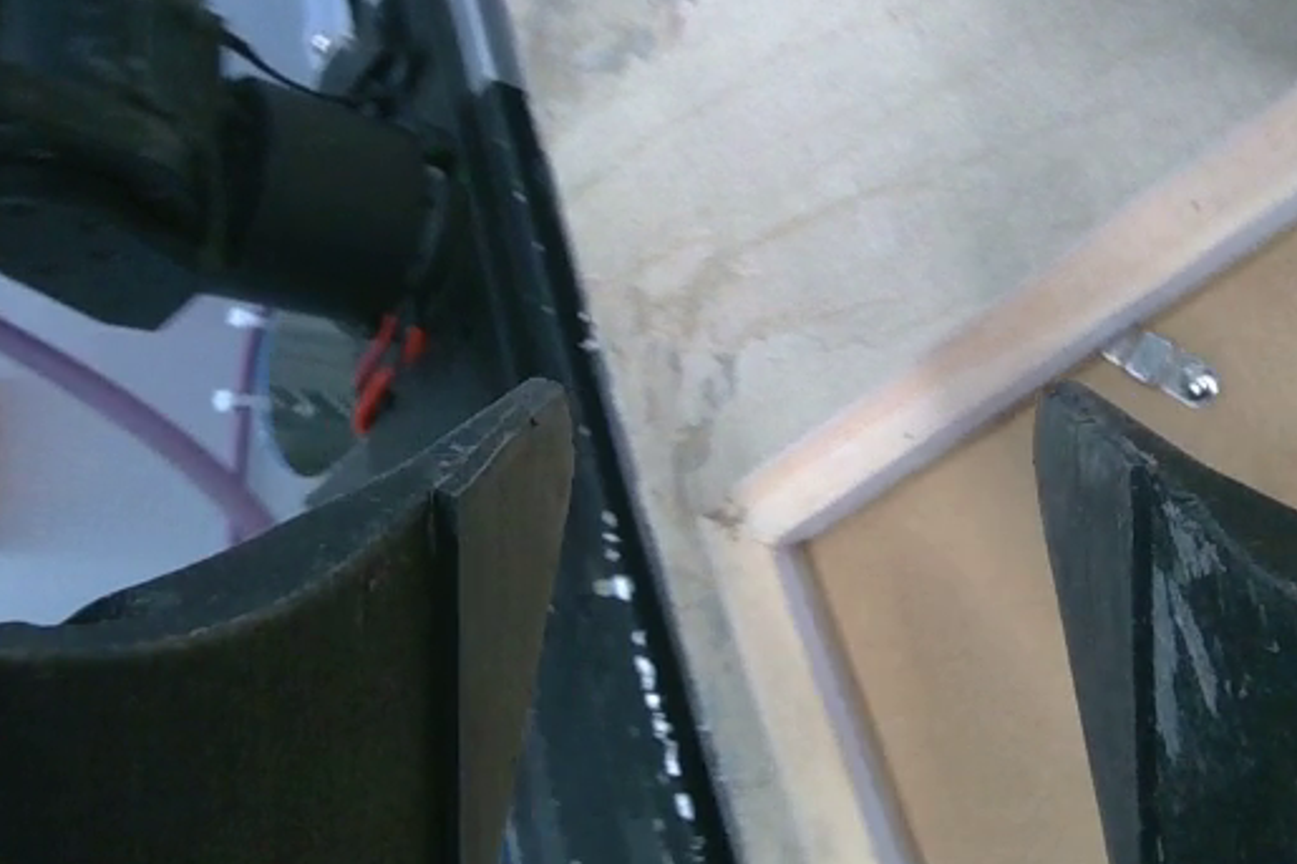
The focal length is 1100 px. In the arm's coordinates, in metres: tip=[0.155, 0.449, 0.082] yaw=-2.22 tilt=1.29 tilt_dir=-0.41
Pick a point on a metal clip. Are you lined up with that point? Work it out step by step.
Metal clip: pixel (1144, 353)
Where the gripper would land if it went straight down: (1039, 460)
Gap right in the picture ≈ 0.024 m
Gap up in the picture ≈ 0.015 m
Picture right, in the arm's axes = (cos(yaw), sin(yaw)) = (cos(-2.22), sin(-2.22)) = (-0.605, -0.797)
Picture up, in the arm's axes = (-sin(yaw), cos(yaw)) = (0.797, -0.605)
Move = gap right × picture right + gap up × picture up = 0.024 × (-0.605, -0.797) + 0.015 × (0.797, -0.605) = (-0.003, -0.028) m
Goal = tip + move = (0.155, 0.449) + (-0.003, -0.028) = (0.152, 0.421) m
Distance to move = √((-0.003)² + (-0.028)²) = 0.028 m
Lined up (within 0.02 m)? 0.028 ≥ 0.02, so no
